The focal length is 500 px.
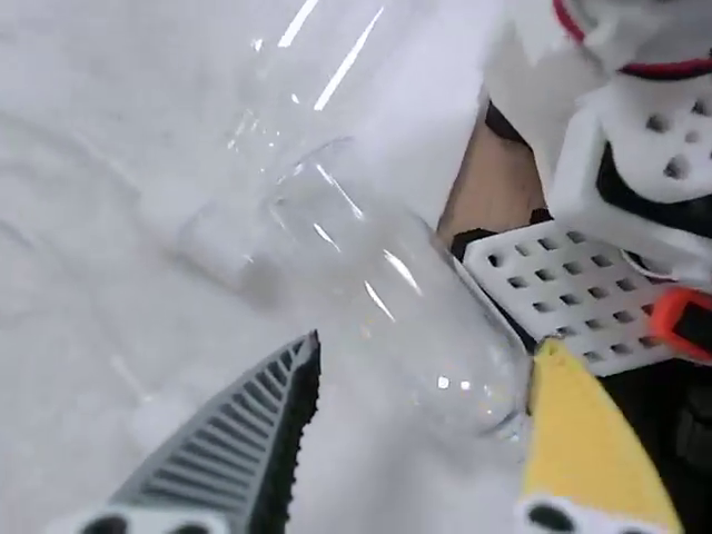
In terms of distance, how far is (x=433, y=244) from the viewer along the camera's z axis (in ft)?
0.57

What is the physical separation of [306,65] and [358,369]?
10.9cm

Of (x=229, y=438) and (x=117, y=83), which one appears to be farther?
(x=117, y=83)

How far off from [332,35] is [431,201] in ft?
0.23

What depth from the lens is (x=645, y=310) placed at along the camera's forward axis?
0.511ft

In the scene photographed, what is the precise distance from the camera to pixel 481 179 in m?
0.17

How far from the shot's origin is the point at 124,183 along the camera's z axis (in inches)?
7.01

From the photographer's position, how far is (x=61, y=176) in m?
0.18

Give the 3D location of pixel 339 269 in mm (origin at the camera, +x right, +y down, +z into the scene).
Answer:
(-6, 1, 173)

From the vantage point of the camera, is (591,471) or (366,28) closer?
(591,471)

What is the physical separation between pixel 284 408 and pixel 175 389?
3.35 inches

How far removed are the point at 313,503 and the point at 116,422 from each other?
0.239 feet

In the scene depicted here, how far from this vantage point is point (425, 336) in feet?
0.56

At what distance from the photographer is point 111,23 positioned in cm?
18.2

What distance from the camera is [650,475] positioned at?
8.5 centimetres

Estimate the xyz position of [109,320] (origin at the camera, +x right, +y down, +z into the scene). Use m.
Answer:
(-0.086, 0.019, 0.175)

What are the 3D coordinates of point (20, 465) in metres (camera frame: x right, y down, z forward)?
(-0.117, 0.069, 0.174)

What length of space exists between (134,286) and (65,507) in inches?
3.12

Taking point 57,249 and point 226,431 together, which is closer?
point 226,431

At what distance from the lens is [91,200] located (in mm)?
178

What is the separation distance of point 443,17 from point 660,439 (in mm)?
160
